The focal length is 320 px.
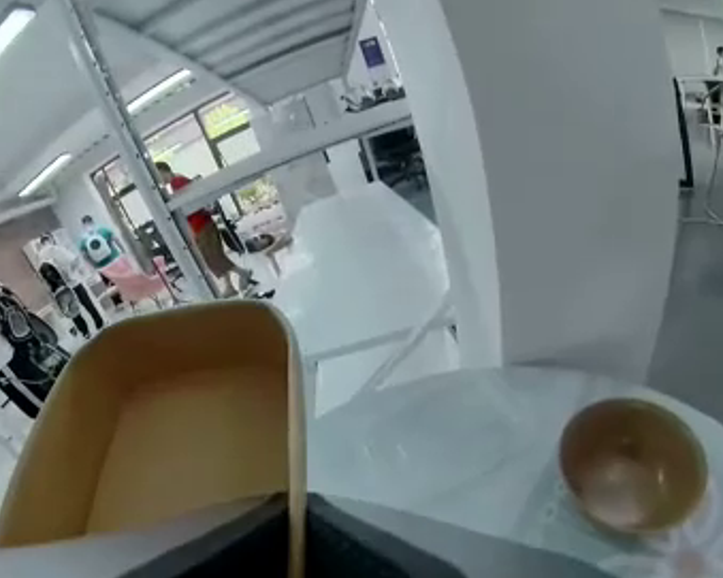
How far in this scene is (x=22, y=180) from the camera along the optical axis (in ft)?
9.616

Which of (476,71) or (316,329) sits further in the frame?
(316,329)

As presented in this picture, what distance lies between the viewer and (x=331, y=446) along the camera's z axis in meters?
0.328

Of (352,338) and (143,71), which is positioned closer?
(352,338)

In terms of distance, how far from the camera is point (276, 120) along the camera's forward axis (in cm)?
413.2

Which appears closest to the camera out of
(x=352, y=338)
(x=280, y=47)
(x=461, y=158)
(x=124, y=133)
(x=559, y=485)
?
(x=559, y=485)

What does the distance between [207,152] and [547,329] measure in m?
5.017

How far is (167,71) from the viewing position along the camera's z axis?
9.624 feet

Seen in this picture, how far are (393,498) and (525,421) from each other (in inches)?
5.93

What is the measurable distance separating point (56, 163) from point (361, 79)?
420.4 cm

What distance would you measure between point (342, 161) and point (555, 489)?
158.79 inches

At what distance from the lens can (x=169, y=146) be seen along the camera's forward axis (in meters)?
4.100

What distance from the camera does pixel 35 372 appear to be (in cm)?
107.8

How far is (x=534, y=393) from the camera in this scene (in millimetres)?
325

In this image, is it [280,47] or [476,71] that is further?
[280,47]

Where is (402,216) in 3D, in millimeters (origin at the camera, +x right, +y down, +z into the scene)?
(176, -309, 1396)

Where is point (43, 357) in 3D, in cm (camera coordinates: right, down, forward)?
(-162.9, 31.4, 114.1)

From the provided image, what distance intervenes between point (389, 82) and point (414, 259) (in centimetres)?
383.5

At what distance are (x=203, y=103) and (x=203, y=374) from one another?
16.089ft

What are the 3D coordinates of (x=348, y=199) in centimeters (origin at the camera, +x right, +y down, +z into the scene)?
(-7.1, -56.7, 203.7)

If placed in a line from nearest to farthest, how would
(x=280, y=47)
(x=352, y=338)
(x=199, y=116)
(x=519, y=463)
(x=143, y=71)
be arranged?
(x=519, y=463) < (x=352, y=338) < (x=280, y=47) < (x=143, y=71) < (x=199, y=116)

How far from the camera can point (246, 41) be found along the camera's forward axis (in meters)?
0.893

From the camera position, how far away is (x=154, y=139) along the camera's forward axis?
13.194 ft
